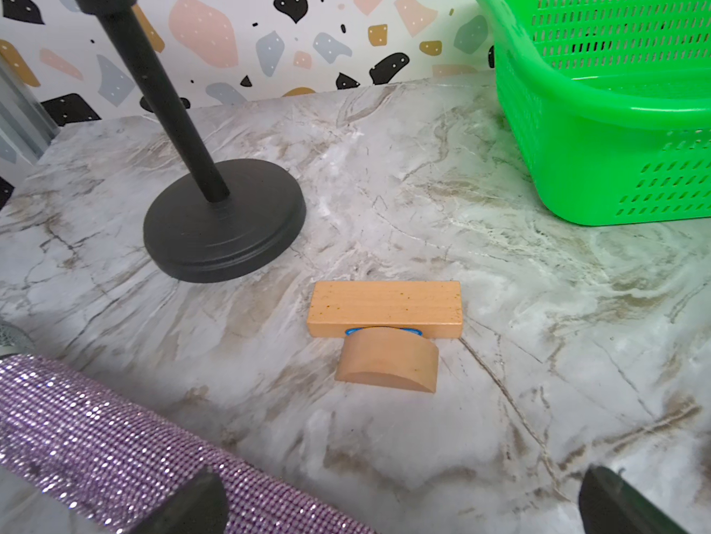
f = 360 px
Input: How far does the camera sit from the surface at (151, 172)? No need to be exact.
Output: 13 in
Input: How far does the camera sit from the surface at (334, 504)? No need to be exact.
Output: 6 in
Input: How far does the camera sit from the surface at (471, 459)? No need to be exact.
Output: 6 in
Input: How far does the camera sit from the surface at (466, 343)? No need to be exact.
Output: 8 in
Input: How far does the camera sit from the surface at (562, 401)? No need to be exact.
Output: 6 in
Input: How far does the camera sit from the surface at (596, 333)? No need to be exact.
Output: 7 in
